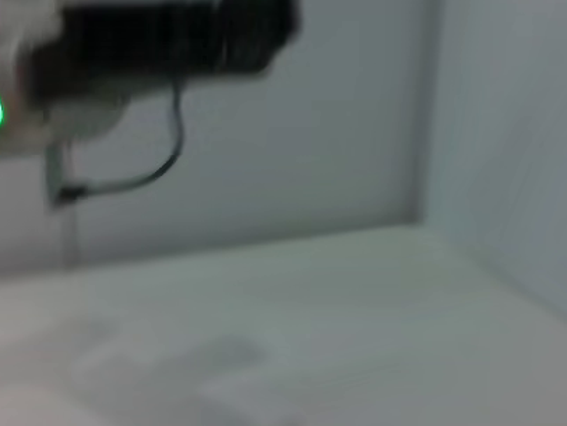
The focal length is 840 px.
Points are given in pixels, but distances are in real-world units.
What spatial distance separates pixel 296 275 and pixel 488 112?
25.8 cm

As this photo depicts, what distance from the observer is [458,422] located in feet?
2.106

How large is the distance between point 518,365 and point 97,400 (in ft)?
1.160

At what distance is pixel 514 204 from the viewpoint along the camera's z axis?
826mm

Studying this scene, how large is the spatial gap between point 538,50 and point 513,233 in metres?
0.182

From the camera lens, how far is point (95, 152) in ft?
2.898

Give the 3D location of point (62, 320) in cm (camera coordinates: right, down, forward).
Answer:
(-20.4, 9.9, 79.2)

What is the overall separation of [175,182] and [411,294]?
28.5cm

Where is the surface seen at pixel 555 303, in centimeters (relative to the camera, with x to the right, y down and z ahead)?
(25.8, 8.6, 79.4)

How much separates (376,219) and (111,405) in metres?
0.483

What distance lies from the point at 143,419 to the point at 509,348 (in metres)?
0.329

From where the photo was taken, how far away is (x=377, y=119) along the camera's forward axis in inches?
39.23

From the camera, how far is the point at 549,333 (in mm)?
778

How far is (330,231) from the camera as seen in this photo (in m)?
1.025

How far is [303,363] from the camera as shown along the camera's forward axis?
723mm

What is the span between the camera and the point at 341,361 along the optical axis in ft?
2.380

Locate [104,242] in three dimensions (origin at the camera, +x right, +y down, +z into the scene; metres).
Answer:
(-0.193, 0.032, 0.922)

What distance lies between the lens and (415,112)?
39.23 inches
